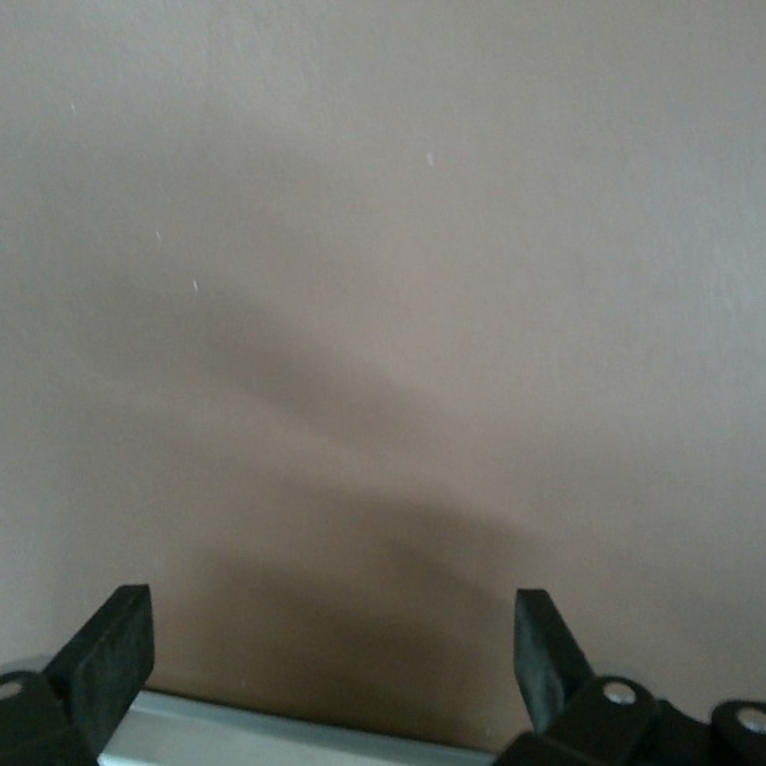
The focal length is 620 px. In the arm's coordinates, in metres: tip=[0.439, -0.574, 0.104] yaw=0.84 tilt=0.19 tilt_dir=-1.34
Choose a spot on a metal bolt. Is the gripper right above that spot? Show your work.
Metal bolt: at (755, 718)
Spot straight below the gripper: (375, 469)
Offset right in the picture ≈ 0.077 m
Offset up in the picture ≈ 0.026 m, ignoring height (the point only appears below the landing spot because of the viewpoint)
Picture right, in the arm's axes = (cos(yaw), sin(yaw)) = (cos(0.84), sin(0.84)) = (0.667, 0.745)
Picture up, in the arm's axes = (-sin(yaw), cos(yaw)) = (-0.745, 0.667)
Move = offset right × picture right + offset up × picture up = 0.077 × (0.667, 0.745) + 0.026 × (-0.745, 0.667) = (0.032, 0.075) m
New position = tip + move = (0.439, -0.574) + (0.032, 0.075) = (0.471, -0.499) m
Distance to move = √(0.032² + 0.075²) = 0.082 m
Lined up (within 0.02 m)? 0.082 ≥ 0.02, so no
